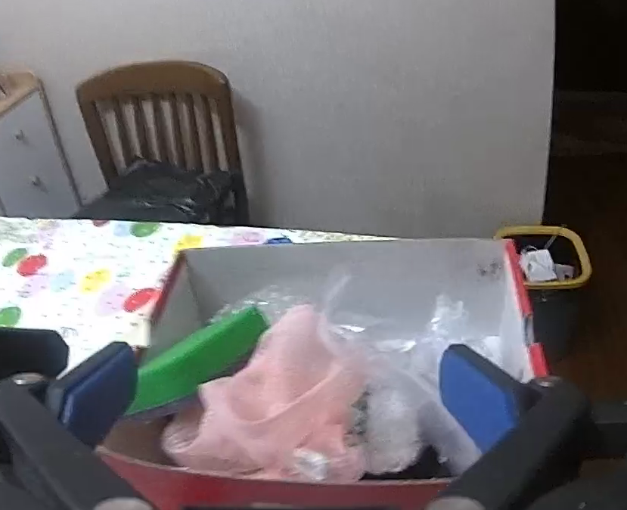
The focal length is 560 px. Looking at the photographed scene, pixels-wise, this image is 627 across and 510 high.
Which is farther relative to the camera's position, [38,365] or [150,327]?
[150,327]

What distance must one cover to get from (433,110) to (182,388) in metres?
1.093

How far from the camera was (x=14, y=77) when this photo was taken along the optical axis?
1.323m

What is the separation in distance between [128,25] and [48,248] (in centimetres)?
76.3

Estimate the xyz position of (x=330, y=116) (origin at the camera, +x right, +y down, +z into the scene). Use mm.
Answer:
(41, -329, 1312)

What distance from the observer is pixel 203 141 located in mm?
1339

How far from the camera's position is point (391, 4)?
3.704 ft

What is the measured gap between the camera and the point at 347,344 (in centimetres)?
33.4

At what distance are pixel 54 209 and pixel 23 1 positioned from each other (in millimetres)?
577

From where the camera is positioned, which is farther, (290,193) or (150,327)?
(290,193)

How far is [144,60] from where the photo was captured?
1285 mm

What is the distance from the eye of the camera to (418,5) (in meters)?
1.121

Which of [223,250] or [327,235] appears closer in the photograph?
[223,250]

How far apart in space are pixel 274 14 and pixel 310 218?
0.546 meters

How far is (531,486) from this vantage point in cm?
6.5

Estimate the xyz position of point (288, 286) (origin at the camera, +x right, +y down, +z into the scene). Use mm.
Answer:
(-21, 27, 484)

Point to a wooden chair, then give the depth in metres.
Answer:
(160, 120), 1.360 metres

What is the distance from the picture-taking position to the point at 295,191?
1.452 meters
